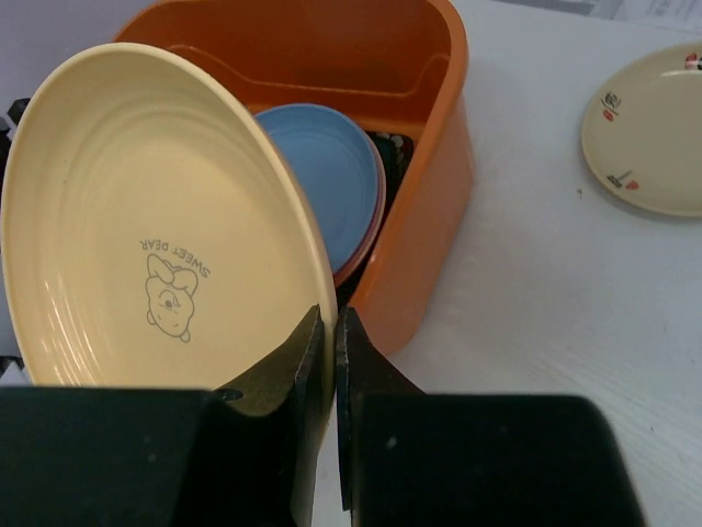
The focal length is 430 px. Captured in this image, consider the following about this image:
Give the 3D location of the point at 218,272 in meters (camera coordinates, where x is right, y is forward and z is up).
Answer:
(-0.056, 0.180, -0.001)

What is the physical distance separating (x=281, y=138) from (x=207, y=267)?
0.26 m

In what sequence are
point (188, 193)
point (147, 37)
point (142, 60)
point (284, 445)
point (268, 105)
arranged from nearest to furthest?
1. point (284, 445)
2. point (142, 60)
3. point (188, 193)
4. point (147, 37)
5. point (268, 105)

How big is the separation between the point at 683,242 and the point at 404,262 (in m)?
0.22

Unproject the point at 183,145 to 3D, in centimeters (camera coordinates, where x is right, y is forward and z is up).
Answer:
(-7.0, 17.8, 5.2)

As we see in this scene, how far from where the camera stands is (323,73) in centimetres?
41.7

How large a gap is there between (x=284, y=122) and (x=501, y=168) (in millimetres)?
210

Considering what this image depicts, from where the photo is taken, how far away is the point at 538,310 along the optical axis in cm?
34.6

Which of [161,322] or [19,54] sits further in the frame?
[19,54]

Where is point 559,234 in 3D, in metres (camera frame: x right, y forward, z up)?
(0.174, 0.357, 0.030)

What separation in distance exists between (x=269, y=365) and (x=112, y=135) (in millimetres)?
155

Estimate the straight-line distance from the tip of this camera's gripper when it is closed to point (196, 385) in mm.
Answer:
86

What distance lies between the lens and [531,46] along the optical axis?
42.5 centimetres

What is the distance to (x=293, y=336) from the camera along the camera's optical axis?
0.367ft

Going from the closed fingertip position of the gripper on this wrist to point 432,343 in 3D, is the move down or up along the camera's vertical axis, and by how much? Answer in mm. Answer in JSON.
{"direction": "down", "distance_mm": 47}

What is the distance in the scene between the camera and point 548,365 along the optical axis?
330 millimetres

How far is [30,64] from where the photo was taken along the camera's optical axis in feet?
1.59

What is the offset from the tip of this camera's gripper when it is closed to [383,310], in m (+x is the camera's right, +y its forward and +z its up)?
(0.026, 0.117, -0.008)

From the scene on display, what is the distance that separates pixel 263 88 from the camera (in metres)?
0.49

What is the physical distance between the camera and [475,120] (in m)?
0.42

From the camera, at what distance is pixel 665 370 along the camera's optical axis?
0.30 m

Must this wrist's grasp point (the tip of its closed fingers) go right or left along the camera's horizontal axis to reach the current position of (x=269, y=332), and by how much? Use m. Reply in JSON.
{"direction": "left", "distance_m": 0.027}

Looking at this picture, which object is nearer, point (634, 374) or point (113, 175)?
point (113, 175)

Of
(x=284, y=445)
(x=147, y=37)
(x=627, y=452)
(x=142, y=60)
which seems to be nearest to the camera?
(x=284, y=445)

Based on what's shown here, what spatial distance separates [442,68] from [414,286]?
163 mm

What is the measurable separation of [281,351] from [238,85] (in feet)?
1.58

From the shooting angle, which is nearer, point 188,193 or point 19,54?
point 188,193
